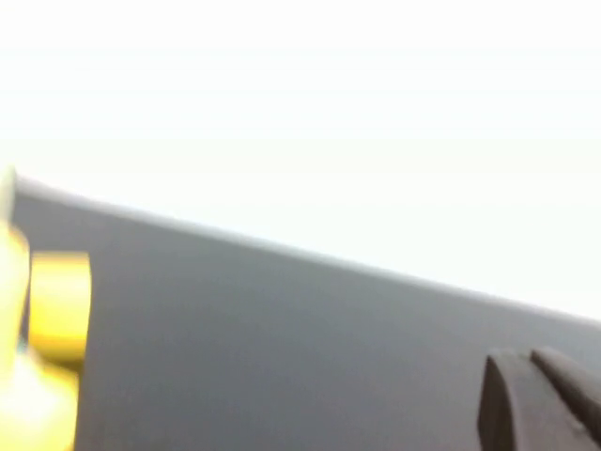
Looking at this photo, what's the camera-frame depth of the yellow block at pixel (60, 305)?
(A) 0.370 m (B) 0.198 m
A
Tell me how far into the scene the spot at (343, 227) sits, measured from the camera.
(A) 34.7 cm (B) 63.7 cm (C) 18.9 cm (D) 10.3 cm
B
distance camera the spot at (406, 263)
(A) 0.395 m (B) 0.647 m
B
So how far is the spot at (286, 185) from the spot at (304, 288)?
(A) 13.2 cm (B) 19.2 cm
A
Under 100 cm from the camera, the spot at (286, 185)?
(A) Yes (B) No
A
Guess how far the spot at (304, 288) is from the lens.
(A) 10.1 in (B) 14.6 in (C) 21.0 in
C
